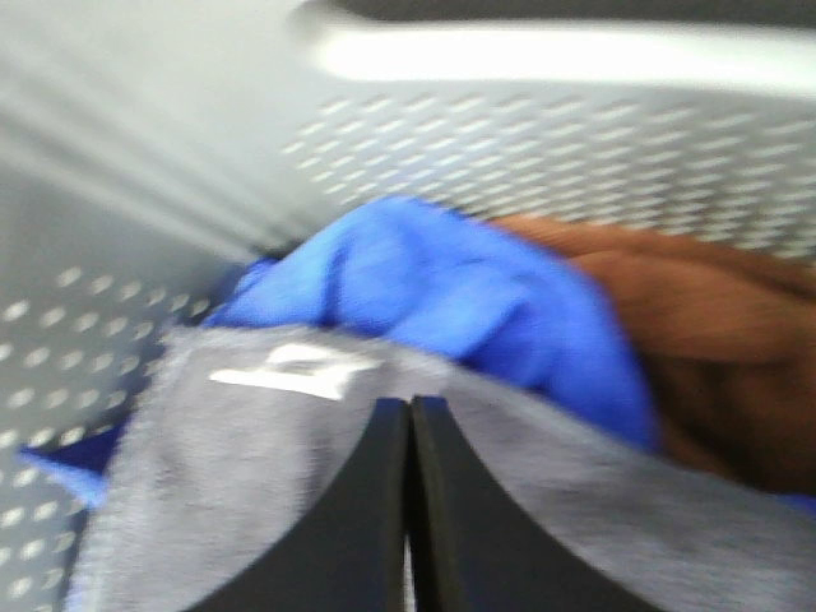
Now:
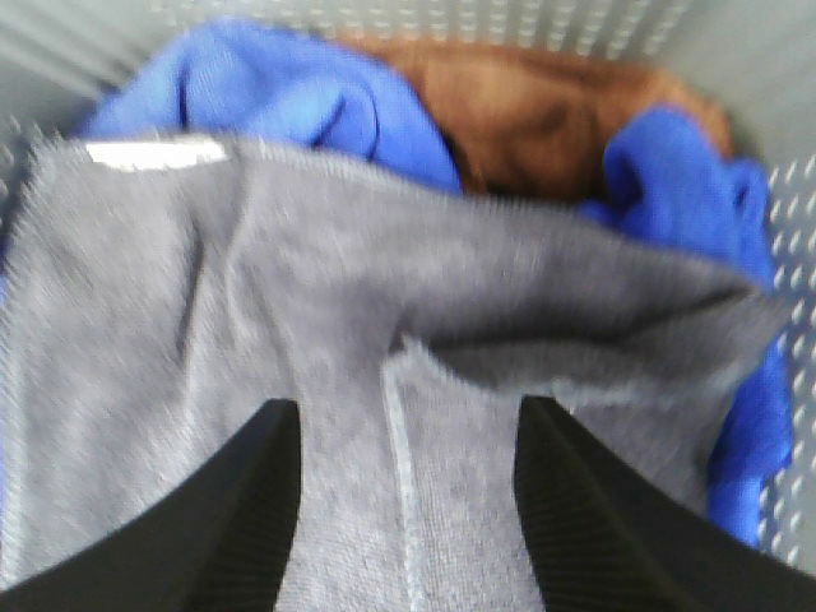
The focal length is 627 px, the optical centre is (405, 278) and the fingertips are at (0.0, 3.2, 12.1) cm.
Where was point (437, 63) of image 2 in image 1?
[633, 263]
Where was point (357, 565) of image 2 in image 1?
out of view
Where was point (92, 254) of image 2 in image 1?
[203, 467]
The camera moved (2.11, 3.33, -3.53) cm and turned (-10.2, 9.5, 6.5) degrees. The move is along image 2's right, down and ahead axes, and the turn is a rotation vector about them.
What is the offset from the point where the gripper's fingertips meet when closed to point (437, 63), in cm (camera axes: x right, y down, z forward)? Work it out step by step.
Same point in image 1: (633, 263)
Lens distortion: small
Corrected for the turn = (633, 263) rotated by (10.2, -9.5, -6.5) degrees = (516, 133)
Disparity in x = 516 - 437 = 79 px
Pixels from centre = 516 - 405 = 111 px
Depth = (focal length * move right - pixels from centre * move ahead) / disparity = (627 * 2.11 - 111 * (-3.53)) / 79 = (1322.97 - (-391.83)) / 79 = 1714.8 / 79 = 21.7 cm
Right of the camera = (x - centre x) * depth / focal length = (437 - 405) * 21.7 / 627 = 1.1 cm
Down from the camera = (y - centre y) * depth / focal length = (63 - 278) * 21.7 / 627 = -7.4 cm
From the fingertips = (right, down, depth) - fingertips = (1.1, -7.4, 21.7) - (0.0, 3.2, 12.1) = (1.1, -10.6, 9.6) cm
If I closed now, would that point be between the fingertips? no
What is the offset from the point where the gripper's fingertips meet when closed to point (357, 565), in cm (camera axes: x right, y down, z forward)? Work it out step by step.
Same point in image 1: out of view, so can't triangulate
Depth: about 18.9 cm
Right of the camera = (x - centre x) * depth / focal length = (357 - 405) * 18.9 / 627 = -1.4 cm
Down from the camera = (y - centre y) * depth / focal length = (565 - 278) * 18.9 / 627 = 8.7 cm
From the fingertips = (right, down, depth) - fingertips = (-1.4, 8.7, 18.9) - (0.0, 3.2, 12.1) = (-1.4, 5.5, 6.8) cm
If I closed now, would that point be between the fingertips? no
